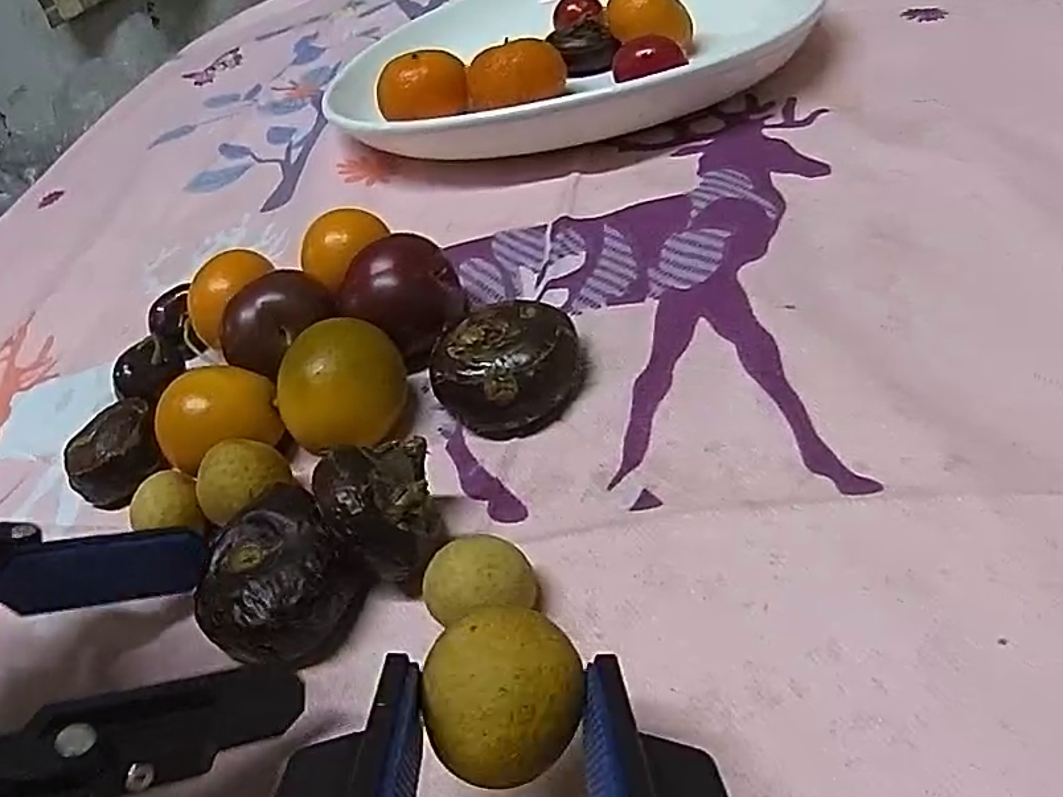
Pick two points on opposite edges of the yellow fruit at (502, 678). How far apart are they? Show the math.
Physical span ~ 2.8 cm
Edge pixels: (502, 607), (502, 788)
Apparent span = 788 - 607 = 181 px
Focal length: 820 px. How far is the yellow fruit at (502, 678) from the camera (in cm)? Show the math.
Distance from the camera = focal length * physical span / apparent span = 820 * 2.8 / 181 = 12.7 cm
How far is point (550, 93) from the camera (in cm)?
32.7
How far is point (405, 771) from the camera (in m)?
0.101
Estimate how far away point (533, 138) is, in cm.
29.3
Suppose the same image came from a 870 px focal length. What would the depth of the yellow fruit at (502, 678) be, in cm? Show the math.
Distance from the camera = focal length * physical span / apparent span = 870 * 2.8 / 181 = 13.5 cm
